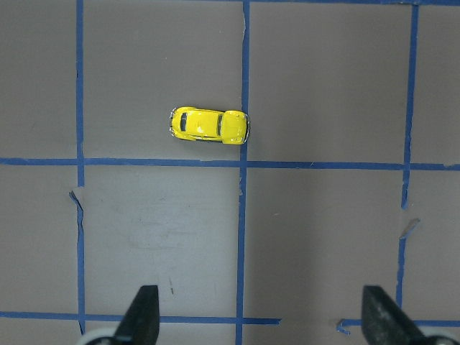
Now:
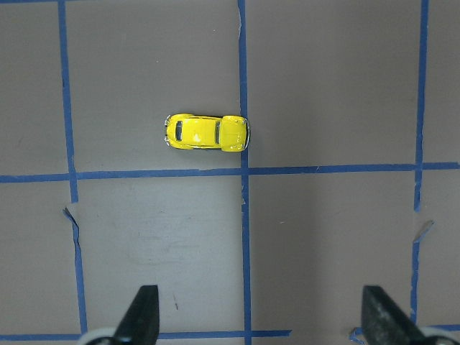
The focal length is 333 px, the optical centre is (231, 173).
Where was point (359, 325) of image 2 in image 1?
[346, 318]
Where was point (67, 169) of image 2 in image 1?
[76, 154]
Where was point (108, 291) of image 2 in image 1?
[107, 273]
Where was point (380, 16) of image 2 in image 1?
[374, 25]
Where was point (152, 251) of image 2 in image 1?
[151, 236]
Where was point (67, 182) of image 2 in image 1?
[75, 167]
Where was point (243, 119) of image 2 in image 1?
[244, 114]
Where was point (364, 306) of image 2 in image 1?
on the gripper
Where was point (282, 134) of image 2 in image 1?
[279, 131]
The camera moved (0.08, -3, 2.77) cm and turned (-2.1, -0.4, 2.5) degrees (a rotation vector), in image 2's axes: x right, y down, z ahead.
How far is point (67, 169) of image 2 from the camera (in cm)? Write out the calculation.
In image 1: (76, 154)
Lens distortion: small
With the camera's turn undone = (76, 154) rotated by (2.1, 0.4, -2.5) degrees = (78, 149)
Shift in y = 149 - 169 = -20 px
Pixels from centre = 149 - 173 = -24 px
Depth = (focal length * move down - pixels from centre * move ahead) / shift = (333 * (-3) - (-24) * 2.77) / (-20) = (-999 - (-66.48)) / (-20) = -932.52 / (-20) = 46.6 cm
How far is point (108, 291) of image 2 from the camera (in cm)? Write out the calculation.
In image 1: (107, 273)
Lens distortion: small
With the camera's turn undone = (107, 273) rotated by (2.1, 0.4, -2.5) degrees = (115, 265)
Shift in y = 265 - 291 = -26 px
Pixels from centre = 265 - 173 = 92 px
Depth = (focal length * move down - pixels from centre * move ahead) / shift = (333 * (-3) - 92 * 2.77) / (-26) = (-999 - 254.84) / (-26) = -1253.84 / (-26) = 48.2 cm
